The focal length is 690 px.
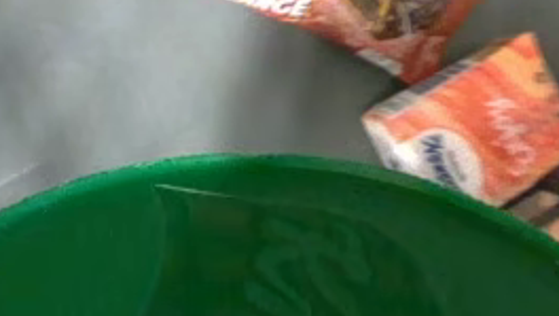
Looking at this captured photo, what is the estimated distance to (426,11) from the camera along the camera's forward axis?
27.8 cm

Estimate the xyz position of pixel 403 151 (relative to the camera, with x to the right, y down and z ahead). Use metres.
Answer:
(0.047, -0.003, 0.264)

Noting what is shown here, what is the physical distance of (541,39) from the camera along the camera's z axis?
303 mm

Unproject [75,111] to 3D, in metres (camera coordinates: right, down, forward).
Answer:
(-0.078, -0.018, 0.259)

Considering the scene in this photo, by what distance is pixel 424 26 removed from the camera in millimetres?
279

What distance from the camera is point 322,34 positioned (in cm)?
27.4

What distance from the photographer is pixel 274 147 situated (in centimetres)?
27.8

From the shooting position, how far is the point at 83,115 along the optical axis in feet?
0.852

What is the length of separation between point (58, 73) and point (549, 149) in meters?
0.193

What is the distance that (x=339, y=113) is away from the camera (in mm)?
284

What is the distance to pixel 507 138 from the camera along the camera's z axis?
0.884 ft

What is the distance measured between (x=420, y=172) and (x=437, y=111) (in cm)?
2.4

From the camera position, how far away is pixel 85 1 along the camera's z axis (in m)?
0.257

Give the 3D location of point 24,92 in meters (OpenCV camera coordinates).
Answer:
(-0.096, -0.025, 0.254)

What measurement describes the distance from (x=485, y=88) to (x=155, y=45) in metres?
0.129
